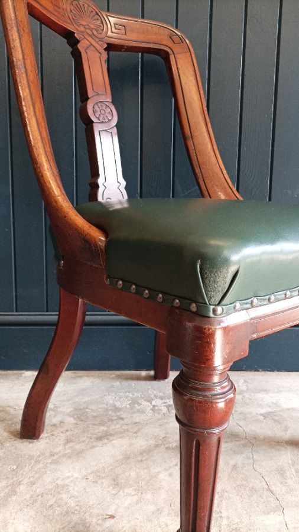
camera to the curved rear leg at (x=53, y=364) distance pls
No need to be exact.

About 137 cm

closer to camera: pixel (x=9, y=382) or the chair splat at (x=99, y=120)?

The chair splat at (x=99, y=120)

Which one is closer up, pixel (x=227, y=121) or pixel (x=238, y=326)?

Pixel (x=238, y=326)

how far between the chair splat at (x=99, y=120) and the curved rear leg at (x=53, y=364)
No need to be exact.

About 57 cm

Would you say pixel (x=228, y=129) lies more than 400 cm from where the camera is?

Nope

